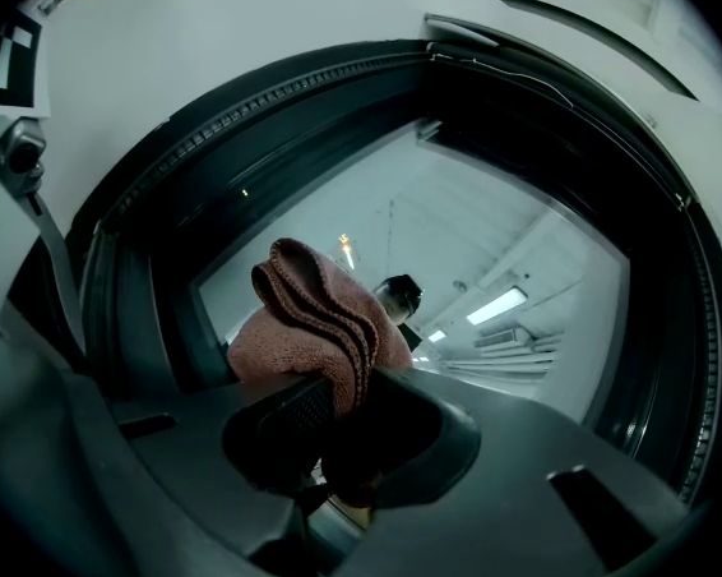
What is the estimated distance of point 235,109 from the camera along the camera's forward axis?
0.165m

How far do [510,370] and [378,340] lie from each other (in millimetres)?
3453

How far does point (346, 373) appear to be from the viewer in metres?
0.088

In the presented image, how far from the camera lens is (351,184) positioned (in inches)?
17.56

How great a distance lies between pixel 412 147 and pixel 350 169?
27.6 cm

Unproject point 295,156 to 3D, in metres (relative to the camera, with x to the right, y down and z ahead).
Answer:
(-0.116, -0.230, 0.282)

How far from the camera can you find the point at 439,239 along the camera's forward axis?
2237 millimetres

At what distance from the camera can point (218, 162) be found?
201 mm

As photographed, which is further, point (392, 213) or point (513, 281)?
point (392, 213)

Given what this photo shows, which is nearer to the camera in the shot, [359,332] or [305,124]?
[359,332]

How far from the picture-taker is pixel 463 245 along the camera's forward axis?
6.576ft

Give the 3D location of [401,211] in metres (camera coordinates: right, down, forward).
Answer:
(0.542, -1.027, 2.418)

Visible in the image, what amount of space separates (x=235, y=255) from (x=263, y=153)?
20.2 centimetres

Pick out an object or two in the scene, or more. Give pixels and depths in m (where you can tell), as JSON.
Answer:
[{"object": "cloth", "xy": [311, 310], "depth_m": 0.102}, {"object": "glass", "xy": [496, 254]}]

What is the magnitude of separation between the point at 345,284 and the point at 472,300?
2.838 meters

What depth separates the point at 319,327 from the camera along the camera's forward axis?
0.320 feet

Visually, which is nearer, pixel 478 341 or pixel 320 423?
pixel 320 423

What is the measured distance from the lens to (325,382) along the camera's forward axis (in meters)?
0.084
